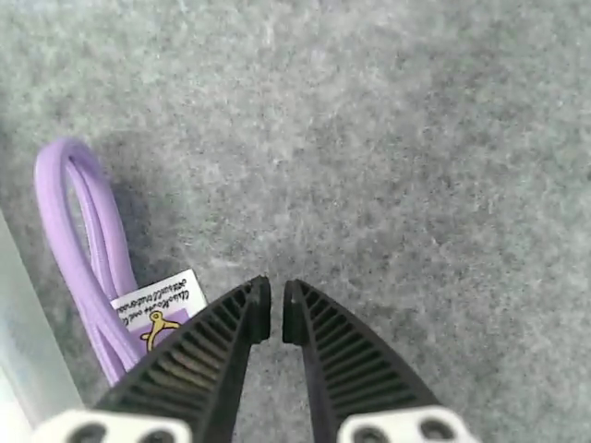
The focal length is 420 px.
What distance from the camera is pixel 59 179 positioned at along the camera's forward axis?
112 mm

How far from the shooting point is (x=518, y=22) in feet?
0.492

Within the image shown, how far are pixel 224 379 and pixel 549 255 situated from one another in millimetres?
113

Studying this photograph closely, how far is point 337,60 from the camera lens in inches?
5.79

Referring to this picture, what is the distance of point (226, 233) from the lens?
0.455ft

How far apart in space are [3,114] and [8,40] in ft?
0.092

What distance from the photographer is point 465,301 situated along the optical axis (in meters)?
0.137

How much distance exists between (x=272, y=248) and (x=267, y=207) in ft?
0.046

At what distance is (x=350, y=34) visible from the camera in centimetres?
14.8

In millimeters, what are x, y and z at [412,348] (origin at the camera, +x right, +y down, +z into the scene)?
(35, 41, 134)

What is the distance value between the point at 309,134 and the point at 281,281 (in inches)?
2.02

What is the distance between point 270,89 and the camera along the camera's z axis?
0.145 meters

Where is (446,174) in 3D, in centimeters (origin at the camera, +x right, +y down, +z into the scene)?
(4.8, -1.6, 14.2)

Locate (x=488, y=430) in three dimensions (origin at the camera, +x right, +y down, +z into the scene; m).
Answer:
(0.058, 0.066, 0.132)

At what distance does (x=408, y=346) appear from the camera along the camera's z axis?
0.441 ft

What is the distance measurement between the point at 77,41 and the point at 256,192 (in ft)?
0.273

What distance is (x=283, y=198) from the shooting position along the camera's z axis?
14.0 centimetres

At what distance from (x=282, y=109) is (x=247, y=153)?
2.0cm
